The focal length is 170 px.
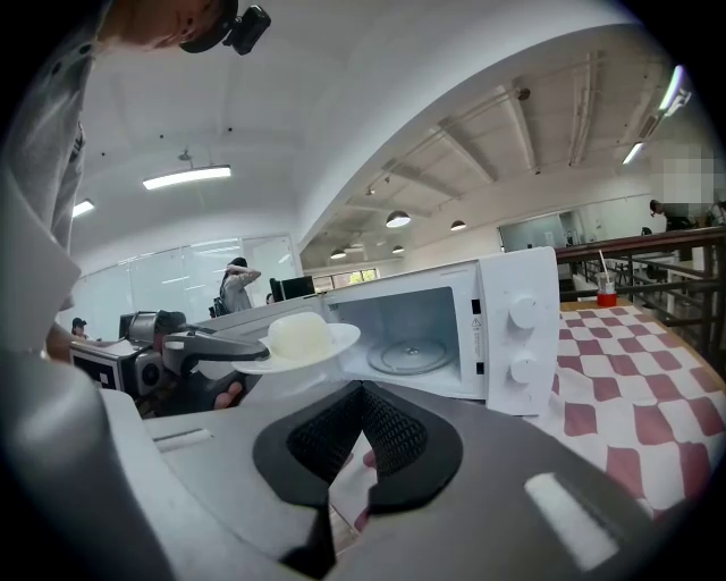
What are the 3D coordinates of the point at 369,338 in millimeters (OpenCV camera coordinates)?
(20, 147, 554)

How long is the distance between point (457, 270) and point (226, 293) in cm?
188.5

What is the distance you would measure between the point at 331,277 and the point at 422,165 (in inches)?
154.96

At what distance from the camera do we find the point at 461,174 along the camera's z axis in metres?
3.66

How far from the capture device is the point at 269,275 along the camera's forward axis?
3.10 metres

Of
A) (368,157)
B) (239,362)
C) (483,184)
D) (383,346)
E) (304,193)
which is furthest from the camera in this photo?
(483,184)

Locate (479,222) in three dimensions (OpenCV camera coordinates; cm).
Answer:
(354.6, -217.6, 444.7)

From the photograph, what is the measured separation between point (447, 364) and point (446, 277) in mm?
201

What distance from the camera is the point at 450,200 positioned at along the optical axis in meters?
4.79

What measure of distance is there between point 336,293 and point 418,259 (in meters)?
5.84

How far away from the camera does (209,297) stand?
2.41 m

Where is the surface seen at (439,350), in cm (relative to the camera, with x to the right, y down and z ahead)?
(19.4, 14.2, 40.4)

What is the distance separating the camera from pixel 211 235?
2.43 metres

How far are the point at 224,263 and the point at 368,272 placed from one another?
162.32 inches

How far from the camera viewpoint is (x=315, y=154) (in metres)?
2.15

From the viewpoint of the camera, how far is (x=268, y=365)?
0.492ft

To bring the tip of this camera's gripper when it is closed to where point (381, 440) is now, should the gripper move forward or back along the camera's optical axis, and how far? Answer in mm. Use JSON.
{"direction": "back", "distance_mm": 31}

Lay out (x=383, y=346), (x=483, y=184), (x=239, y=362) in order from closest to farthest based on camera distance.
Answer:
(x=239, y=362)
(x=383, y=346)
(x=483, y=184)

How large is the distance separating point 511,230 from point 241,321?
19.785 feet

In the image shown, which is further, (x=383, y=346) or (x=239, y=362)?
(x=383, y=346)

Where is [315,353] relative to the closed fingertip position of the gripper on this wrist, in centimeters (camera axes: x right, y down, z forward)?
(-4.4, 1.2, 7.2)

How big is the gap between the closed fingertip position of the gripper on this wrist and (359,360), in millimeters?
380

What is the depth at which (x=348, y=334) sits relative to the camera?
0.21 metres

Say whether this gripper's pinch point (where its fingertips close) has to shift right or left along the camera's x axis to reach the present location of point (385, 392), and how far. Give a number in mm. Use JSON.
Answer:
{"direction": "right", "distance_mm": 19}

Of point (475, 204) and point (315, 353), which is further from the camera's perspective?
point (475, 204)

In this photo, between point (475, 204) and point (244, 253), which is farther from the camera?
point (475, 204)

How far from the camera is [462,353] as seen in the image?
9.97 inches
